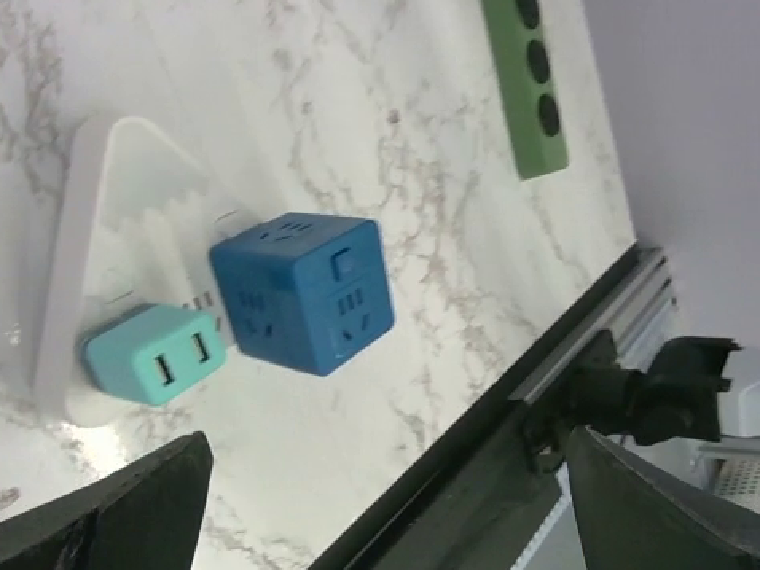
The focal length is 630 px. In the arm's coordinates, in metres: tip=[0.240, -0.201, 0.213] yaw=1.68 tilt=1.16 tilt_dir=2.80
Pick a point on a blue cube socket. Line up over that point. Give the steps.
Blue cube socket: at (305, 277)
Where the gripper would land: (88, 436)
Gap right in the picture ≈ 0.054 m
Gap up in the picture ≈ 0.068 m
Picture right, in the arm's axes = (cos(yaw), sin(yaw)) = (cos(1.68), sin(1.68)) = (-0.109, 0.994)
Picture up, in the arm's axes = (-sin(yaw), cos(yaw)) = (-0.994, -0.109)
Move = gap right × picture right + gap up × picture up = 0.054 × (-0.109, 0.994) + 0.068 × (-0.994, -0.109) = (-0.073, 0.046) m
Target = tip + move = (0.240, -0.201) + (-0.073, 0.046) = (0.167, -0.155) m
Distance to move = √((-0.073)² + 0.046²) = 0.086 m
Already lined up (within 0.02 m)? 0.086 ≥ 0.02, so no
